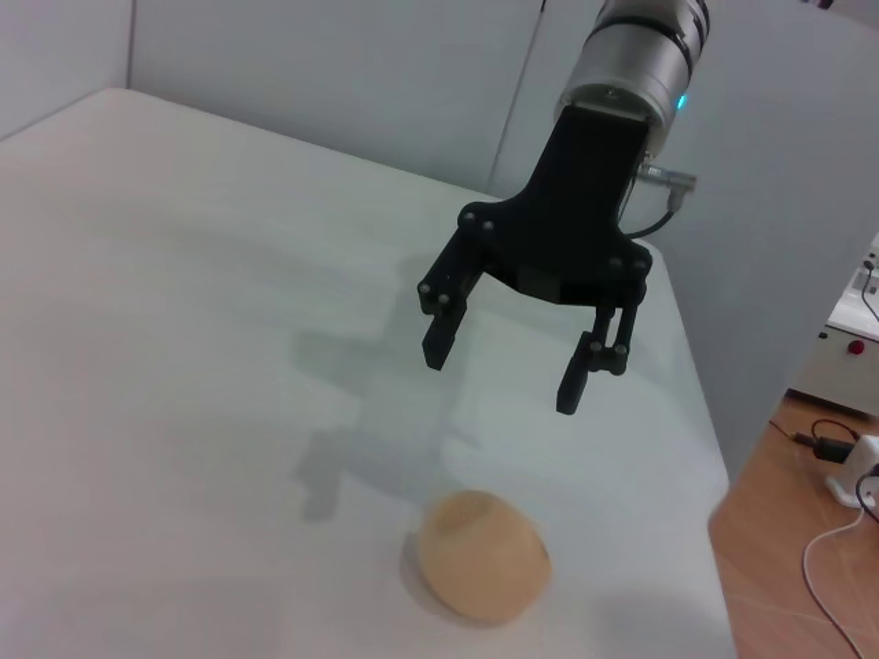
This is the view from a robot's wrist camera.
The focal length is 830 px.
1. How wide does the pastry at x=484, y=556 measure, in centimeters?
6.3 cm
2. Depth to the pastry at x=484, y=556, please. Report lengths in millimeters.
385 mm
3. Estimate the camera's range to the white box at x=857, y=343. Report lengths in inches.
73.9 in
